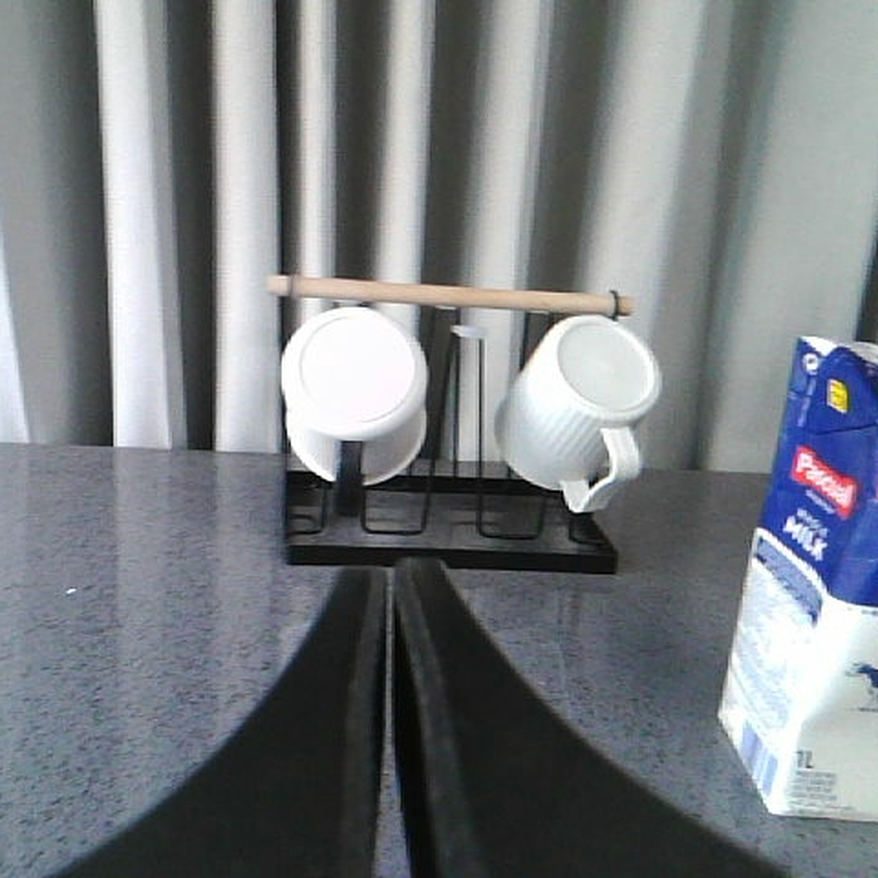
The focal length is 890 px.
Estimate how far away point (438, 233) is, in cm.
72.1
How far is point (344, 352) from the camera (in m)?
0.538
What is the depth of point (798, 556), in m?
0.393
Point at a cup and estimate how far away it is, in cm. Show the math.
Pixel: (586, 385)
Endpoints: (537, 483), (637, 337)
Size in pixels = √((637 - 537)² + (483 - 337)²) = 177 px
Actual size ≈ 11.6 cm
Distance from the camera = focal length × actual size / size in pixels = 890 × 11.6 / 177 = 58.3 cm
